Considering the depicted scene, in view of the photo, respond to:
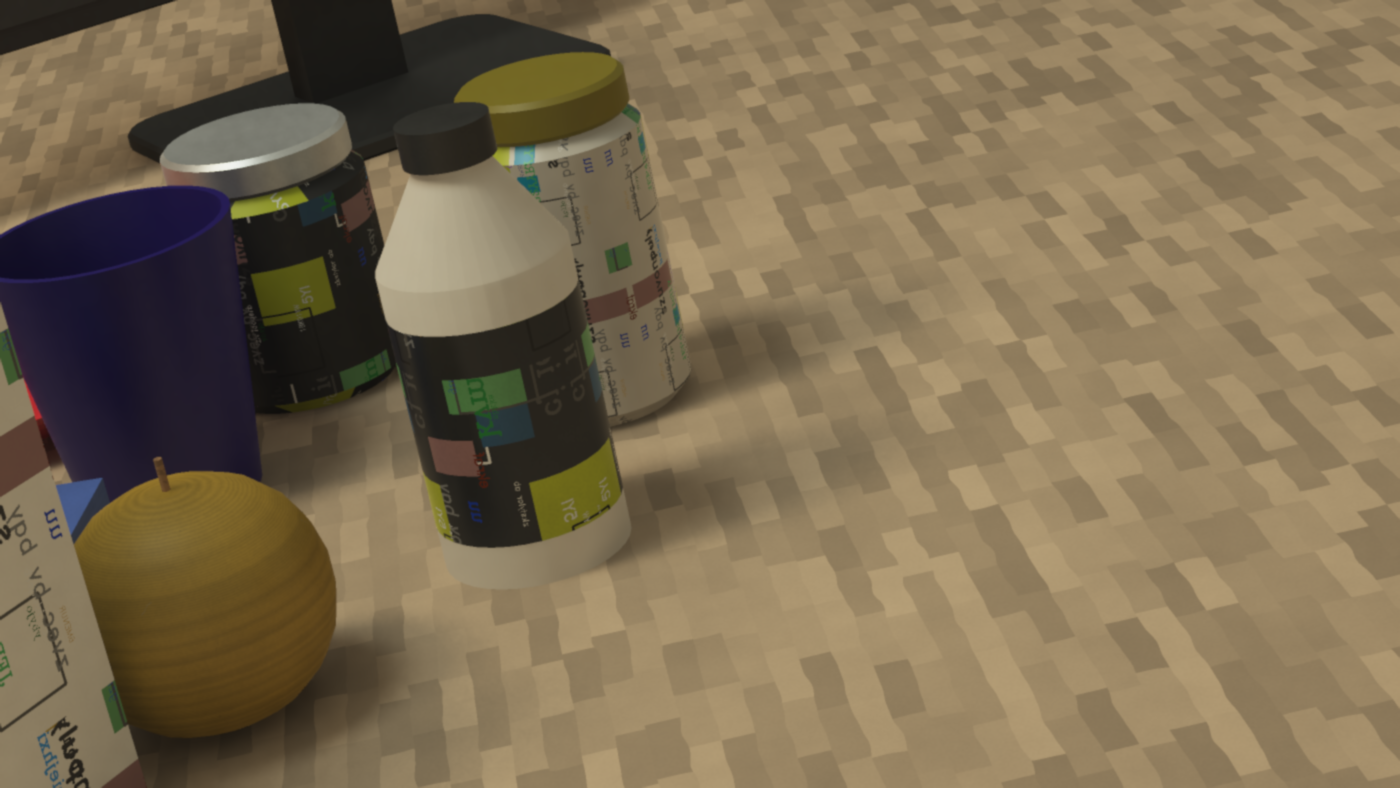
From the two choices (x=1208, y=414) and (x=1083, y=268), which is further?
(x=1083, y=268)

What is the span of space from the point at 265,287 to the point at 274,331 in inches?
0.70

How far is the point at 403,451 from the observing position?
1.000 metres

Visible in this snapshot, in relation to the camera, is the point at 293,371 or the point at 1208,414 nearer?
the point at 1208,414

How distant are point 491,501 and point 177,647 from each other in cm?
12.4

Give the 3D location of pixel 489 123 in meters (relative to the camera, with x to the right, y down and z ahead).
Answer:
(-0.065, -0.083, 0.848)

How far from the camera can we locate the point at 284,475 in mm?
1000

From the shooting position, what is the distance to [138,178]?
1392mm

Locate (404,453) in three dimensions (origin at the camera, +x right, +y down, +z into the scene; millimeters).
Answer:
(-107, 21, 998)

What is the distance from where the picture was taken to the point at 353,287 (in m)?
1.043

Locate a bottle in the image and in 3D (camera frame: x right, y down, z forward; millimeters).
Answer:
(496, 363), at (-62, -9, 849)

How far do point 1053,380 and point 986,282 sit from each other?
4.09 inches

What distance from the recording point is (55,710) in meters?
0.759

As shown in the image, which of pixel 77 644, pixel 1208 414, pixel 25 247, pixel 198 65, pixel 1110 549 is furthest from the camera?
pixel 198 65

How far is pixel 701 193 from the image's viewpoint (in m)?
1.207

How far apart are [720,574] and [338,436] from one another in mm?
219

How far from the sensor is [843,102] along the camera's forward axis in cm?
129.1

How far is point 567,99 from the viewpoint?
3.079 feet
